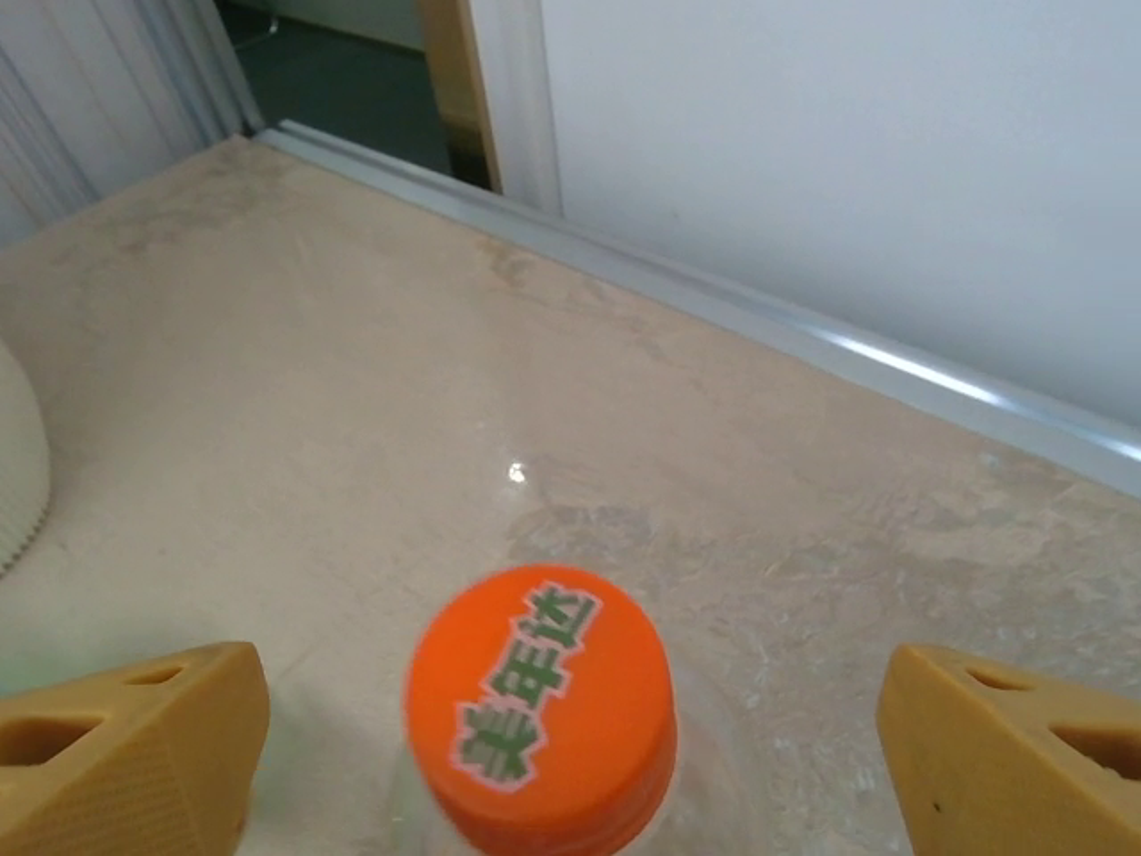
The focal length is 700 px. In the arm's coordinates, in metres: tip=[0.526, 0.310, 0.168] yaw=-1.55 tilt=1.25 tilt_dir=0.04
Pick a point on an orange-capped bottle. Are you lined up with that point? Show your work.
Orange-capped bottle: at (541, 687)
Spot straight below the gripper: (571, 677)
Gap right in the image ≈ -0.001 m
Gap up in the image ≈ -0.010 m
Image right, in the arm's axes = (cos(yaw), sin(yaw)) = (cos(-1.55), sin(-1.55)) = (0.021, -1.000)
Image up, in the arm's axes = (-sin(yaw), cos(yaw)) = (1.000, 0.021)
Move = gap right × image right + gap up × image up = -0.001 × (0.021, -1.000) + (-0.010) × (1.000, 0.021) = (-0.010, 0.001) m
Target = tip + move = (0.526, 0.310) + (-0.010, 0.001) = (0.516, 0.311) m
Distance to move = √((-0.010)² + 0.001²) = 0.010 m
Lined up (within 0.02 m)? 0.010 < 0.02, so yes
